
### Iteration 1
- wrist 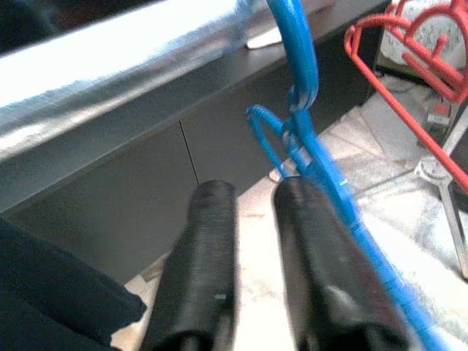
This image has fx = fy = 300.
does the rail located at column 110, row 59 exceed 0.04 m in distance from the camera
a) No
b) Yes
b)
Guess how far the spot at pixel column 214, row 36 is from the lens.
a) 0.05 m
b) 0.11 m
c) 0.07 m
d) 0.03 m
b)
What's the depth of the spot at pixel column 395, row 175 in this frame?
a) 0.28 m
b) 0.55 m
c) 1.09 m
c)
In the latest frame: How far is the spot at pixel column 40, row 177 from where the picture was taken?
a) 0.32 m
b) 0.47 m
b)

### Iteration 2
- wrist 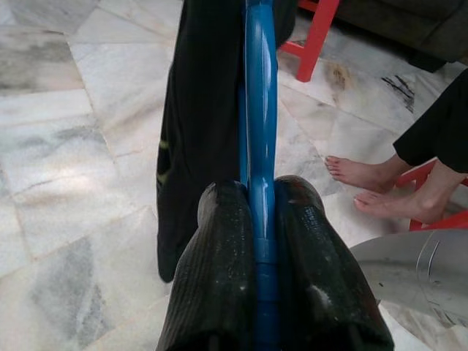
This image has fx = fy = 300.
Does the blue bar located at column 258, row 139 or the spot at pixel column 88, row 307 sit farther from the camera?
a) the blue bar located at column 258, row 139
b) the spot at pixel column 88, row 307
b)
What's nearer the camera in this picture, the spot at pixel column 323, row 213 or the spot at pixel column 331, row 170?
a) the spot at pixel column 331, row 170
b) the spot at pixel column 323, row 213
b)
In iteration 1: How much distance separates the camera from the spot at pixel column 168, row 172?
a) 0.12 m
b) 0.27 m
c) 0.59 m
c)
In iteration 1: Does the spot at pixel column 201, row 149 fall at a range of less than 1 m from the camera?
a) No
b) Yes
b)
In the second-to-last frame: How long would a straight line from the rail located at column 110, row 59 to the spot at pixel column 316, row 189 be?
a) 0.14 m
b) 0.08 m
b)
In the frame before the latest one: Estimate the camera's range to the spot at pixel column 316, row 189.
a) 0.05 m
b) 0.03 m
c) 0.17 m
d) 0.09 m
d)
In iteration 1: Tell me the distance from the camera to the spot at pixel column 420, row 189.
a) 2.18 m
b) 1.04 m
b)
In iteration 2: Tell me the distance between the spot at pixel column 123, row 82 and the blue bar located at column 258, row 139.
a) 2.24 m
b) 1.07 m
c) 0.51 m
b)
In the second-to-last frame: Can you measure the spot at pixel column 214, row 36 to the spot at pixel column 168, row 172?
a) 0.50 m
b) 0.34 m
a)
